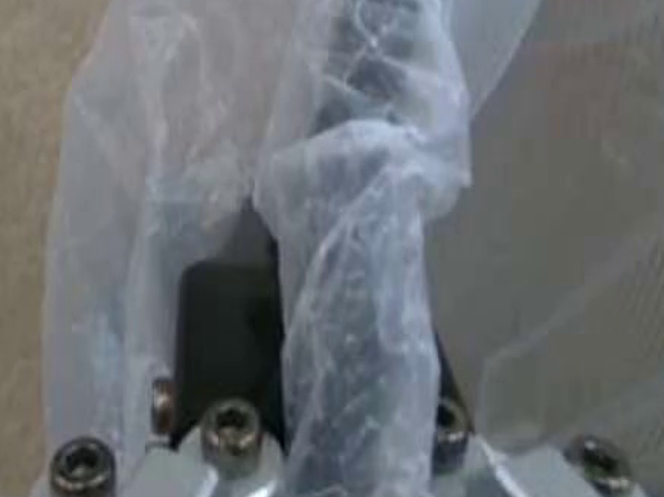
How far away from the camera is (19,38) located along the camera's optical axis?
456mm

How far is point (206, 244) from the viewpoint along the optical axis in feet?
0.423

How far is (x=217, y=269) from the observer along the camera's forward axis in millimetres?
125

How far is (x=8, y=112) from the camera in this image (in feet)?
1.427

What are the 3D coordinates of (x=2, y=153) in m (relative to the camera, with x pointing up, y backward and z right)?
(0.043, -0.425, -0.198)

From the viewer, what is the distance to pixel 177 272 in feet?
0.421

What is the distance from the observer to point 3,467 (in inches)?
14.25

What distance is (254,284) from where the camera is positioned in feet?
0.401

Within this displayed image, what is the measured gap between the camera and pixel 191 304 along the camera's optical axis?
121 mm

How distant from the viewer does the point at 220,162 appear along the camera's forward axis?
0.428ft
